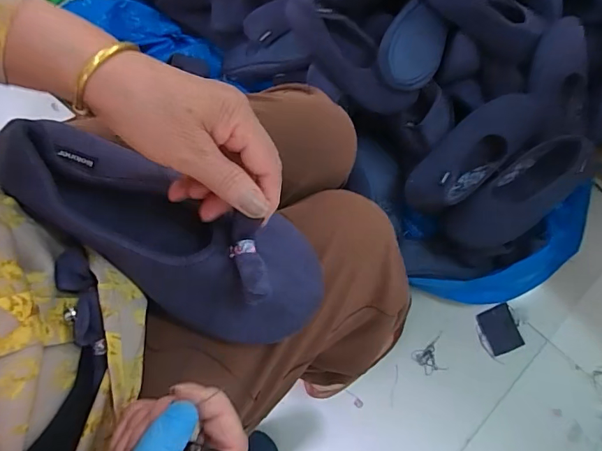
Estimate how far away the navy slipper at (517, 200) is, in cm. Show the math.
Edges: (453, 243), (590, 142)
Physical span across the view: about 27.5 cm
Span in the image = sqrt((590 - 453)^2 + (243 - 142)^2) = 170 px
Focal length: about 420 px
Distance from the camera = focal length * physical span / span in the image = 420 * 27.5 / 170 = 67.9 cm
